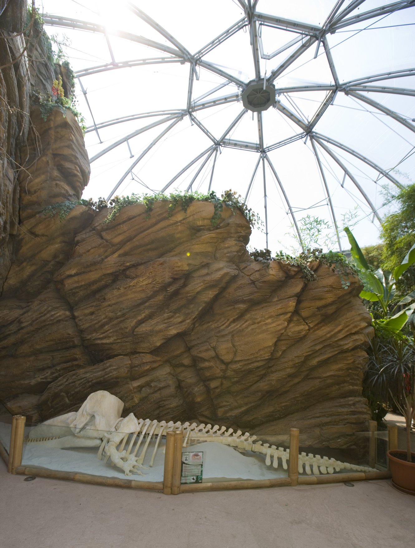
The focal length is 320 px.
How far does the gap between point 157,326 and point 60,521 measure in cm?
525

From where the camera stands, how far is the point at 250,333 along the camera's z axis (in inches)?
365

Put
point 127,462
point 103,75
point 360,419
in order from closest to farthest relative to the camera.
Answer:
point 127,462, point 360,419, point 103,75

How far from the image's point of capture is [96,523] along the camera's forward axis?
4695 millimetres

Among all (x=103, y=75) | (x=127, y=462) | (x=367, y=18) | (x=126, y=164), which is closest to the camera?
(x=127, y=462)

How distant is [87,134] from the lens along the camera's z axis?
45.6 ft

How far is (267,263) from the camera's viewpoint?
976cm

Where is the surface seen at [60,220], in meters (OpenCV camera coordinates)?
(-5.05, -1.85, 11.01)

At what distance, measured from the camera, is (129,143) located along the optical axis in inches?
582

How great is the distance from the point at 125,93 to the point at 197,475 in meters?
13.9

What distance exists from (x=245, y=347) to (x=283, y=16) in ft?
37.0

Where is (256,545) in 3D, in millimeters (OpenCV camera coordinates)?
(670, 3745, 4406)

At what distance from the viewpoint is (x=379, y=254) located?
58.3 feet

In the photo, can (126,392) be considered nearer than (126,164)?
Yes

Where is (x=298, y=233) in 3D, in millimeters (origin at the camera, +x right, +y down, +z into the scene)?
(3808, -1676, 13375)

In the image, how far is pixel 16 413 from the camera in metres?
9.07

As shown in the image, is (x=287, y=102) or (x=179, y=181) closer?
(x=287, y=102)

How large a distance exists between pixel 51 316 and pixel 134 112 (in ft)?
30.6

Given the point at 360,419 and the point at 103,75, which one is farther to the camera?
the point at 103,75

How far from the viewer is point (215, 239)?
33.6 feet

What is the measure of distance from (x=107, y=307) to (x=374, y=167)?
13439mm

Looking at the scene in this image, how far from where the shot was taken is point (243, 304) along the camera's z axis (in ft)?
31.4

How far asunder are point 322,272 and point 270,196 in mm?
9006
